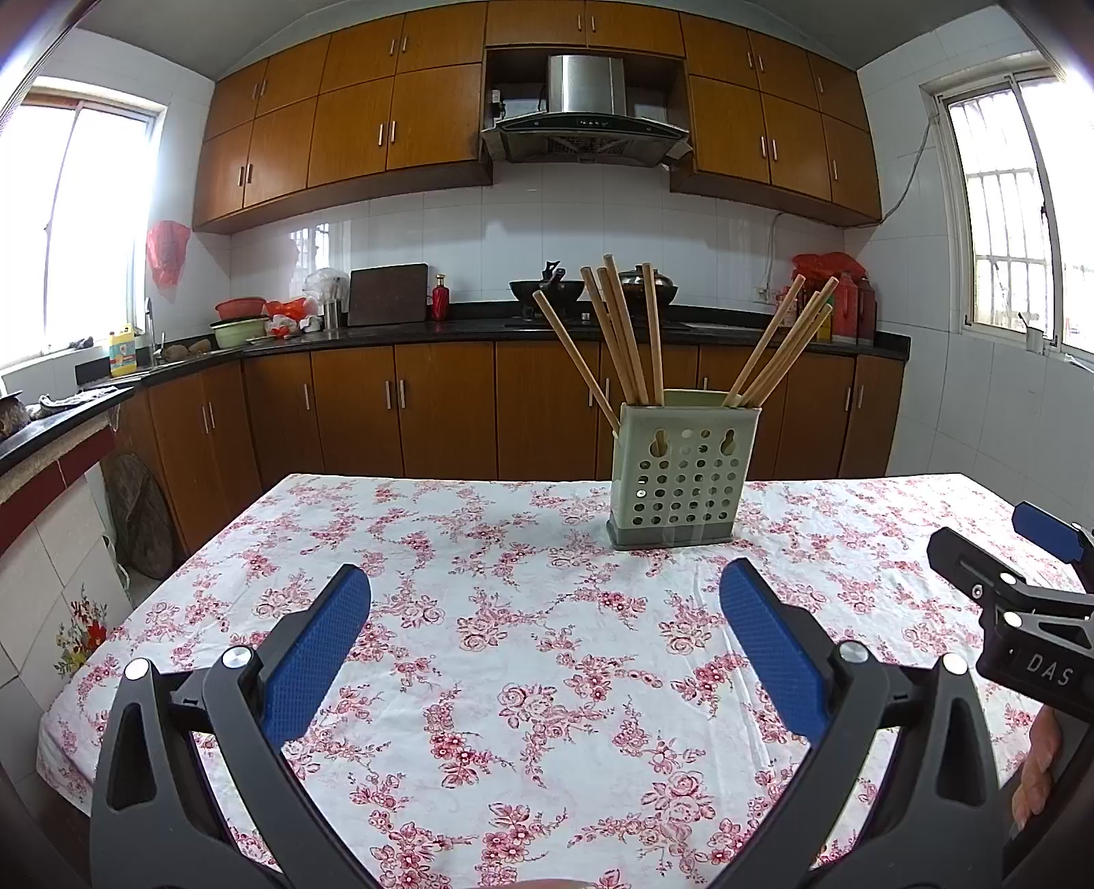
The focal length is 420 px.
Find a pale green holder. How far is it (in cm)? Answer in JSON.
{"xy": [686, 471], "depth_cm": 36.9}
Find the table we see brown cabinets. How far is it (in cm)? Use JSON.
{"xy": [437, 409], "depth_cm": 154.9}
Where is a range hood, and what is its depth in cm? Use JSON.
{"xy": [585, 119], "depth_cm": 129.6}
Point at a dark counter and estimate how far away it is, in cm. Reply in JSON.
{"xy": [409, 332], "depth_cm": 154.1}
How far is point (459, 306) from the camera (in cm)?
195.9
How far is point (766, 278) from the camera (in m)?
1.906
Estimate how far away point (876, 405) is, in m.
1.529
